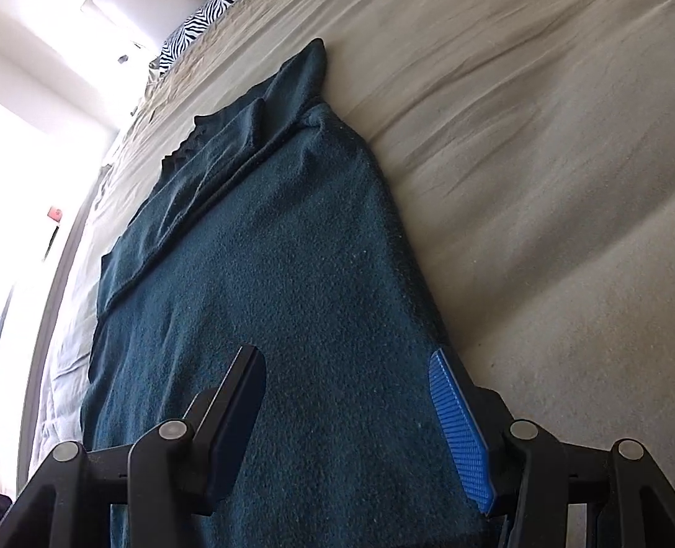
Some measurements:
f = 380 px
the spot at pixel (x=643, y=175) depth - 143 mm
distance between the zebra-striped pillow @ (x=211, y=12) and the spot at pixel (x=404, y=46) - 1561 mm
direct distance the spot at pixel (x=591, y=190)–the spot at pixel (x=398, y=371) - 137 mm
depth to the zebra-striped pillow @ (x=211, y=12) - 1384 mm
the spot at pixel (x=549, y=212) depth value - 174 mm
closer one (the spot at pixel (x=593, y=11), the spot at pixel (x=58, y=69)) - the spot at pixel (x=593, y=11)
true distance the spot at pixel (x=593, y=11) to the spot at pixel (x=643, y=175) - 166 mm
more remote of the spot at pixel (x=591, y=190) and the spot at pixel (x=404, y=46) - the spot at pixel (x=404, y=46)
